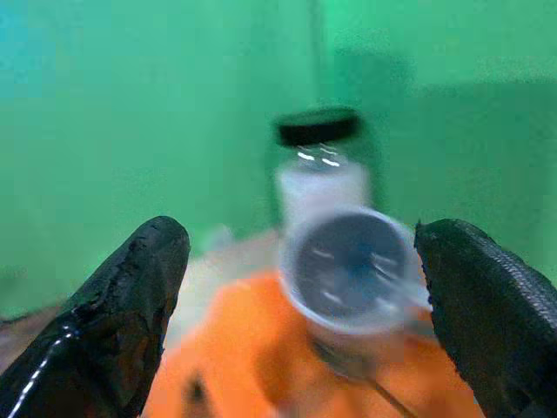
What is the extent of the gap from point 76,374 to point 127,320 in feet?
0.04

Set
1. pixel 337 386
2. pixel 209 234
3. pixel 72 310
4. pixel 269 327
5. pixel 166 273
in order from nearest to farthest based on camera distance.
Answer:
pixel 72 310, pixel 166 273, pixel 337 386, pixel 269 327, pixel 209 234

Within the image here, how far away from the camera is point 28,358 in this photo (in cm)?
5.4

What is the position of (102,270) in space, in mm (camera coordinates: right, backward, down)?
(-35, -70, 13)

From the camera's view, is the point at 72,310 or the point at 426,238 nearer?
the point at 72,310

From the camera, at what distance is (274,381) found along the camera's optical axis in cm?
23.0

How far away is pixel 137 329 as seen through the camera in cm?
6.9

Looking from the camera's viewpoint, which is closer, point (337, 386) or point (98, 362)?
point (98, 362)

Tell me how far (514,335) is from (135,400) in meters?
0.07

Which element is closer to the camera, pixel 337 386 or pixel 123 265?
pixel 123 265

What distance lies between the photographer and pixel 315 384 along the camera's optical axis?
226 millimetres

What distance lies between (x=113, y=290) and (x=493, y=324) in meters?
0.07

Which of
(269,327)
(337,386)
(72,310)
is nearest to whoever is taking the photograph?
(72,310)

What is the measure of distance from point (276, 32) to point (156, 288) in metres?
0.42

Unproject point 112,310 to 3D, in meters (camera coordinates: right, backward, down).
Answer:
(-0.030, -0.063, 0.019)

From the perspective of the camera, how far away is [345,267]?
0.23 metres

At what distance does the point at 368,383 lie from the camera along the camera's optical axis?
0.22 m

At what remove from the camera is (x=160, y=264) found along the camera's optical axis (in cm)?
8.0

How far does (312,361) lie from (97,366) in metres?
0.20

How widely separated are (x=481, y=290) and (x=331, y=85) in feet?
1.35

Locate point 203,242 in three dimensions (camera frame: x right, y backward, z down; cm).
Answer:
(-9.7, -45.1, 4.7)

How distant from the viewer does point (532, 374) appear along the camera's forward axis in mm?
61

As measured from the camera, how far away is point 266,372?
0.23m
